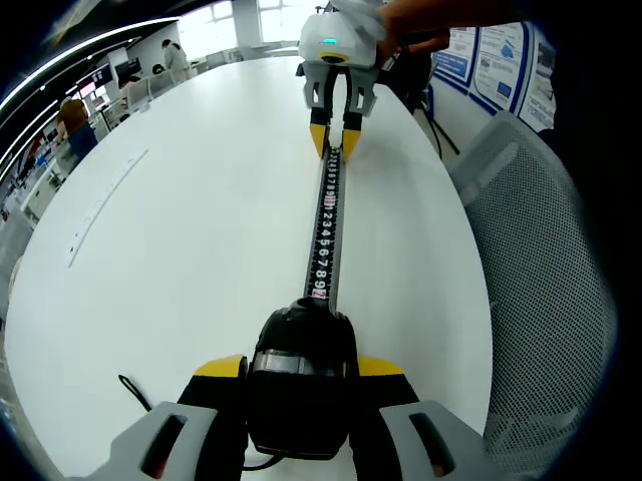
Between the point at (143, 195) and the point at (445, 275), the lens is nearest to the point at (445, 275).
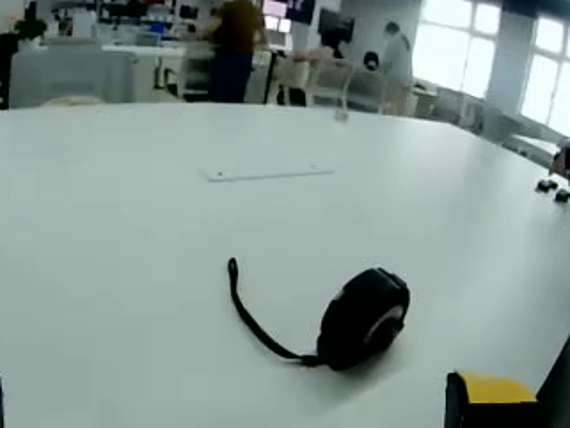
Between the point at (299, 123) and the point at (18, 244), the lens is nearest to the point at (18, 244).
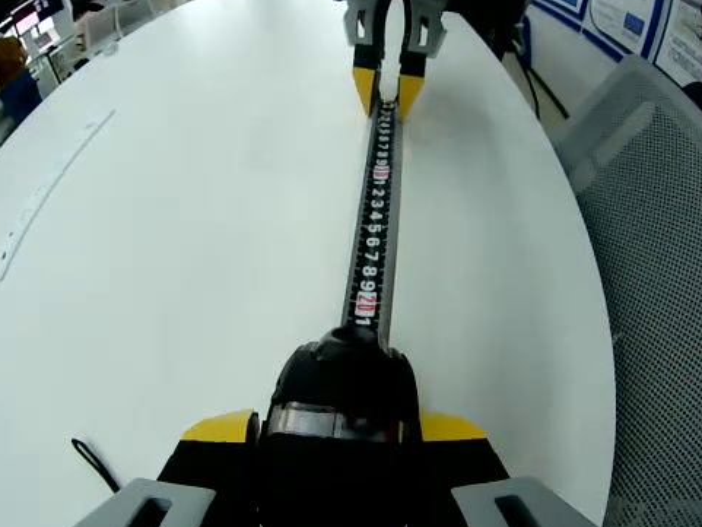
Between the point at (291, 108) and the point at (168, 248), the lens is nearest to the point at (168, 248).
